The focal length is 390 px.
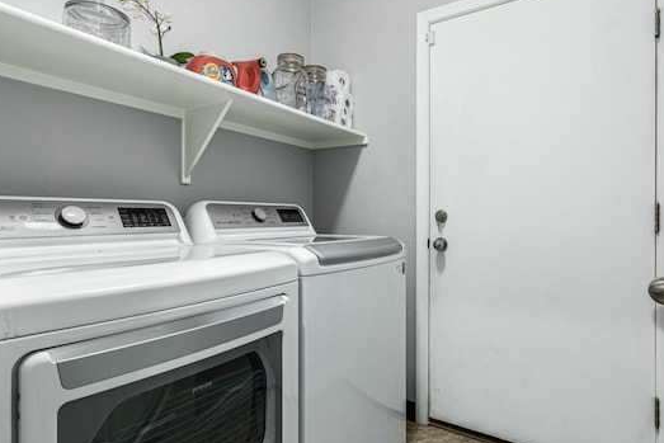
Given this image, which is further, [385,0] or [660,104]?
[385,0]

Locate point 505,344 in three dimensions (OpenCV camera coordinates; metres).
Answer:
(0.77, 0.54, 1.67)

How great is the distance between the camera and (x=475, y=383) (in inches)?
69.0

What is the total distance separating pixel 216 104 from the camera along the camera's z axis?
152 cm

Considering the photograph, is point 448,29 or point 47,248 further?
point 448,29

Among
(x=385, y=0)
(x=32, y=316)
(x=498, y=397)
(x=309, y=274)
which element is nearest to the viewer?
(x=32, y=316)

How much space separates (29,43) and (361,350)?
50.4 inches

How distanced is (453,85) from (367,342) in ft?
4.09

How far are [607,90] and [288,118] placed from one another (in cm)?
131

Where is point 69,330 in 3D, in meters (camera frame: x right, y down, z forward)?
(-0.39, 0.16, 0.61)

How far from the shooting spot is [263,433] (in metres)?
1.00

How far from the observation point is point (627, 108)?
1378 mm

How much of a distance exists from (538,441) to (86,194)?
78.5 inches

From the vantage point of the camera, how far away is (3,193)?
3.90 feet

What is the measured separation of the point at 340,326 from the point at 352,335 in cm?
8

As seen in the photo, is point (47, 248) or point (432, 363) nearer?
point (47, 248)

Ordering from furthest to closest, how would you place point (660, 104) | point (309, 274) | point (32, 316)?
1. point (660, 104)
2. point (309, 274)
3. point (32, 316)

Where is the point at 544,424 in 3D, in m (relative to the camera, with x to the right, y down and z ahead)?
(0.89, 0.85, 1.58)

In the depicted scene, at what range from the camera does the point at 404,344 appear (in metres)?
1.58

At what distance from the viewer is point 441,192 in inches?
72.5

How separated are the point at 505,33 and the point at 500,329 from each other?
131 cm

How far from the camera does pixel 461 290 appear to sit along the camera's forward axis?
1.79 metres

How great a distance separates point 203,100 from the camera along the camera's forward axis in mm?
1507
